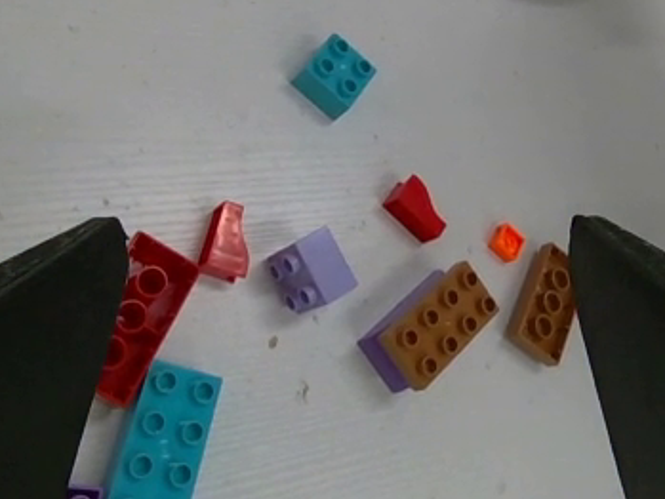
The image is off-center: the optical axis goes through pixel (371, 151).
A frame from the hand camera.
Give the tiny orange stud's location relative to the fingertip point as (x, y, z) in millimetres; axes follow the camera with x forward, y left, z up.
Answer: (281, -82, -35)
